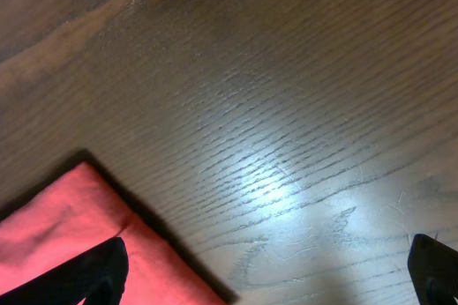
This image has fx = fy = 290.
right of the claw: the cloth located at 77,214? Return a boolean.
False
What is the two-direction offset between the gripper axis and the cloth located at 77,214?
Left 5.5 inches, down 2.2 inches.
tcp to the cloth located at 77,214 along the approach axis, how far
4.0 inches.
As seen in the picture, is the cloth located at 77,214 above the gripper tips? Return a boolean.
True.
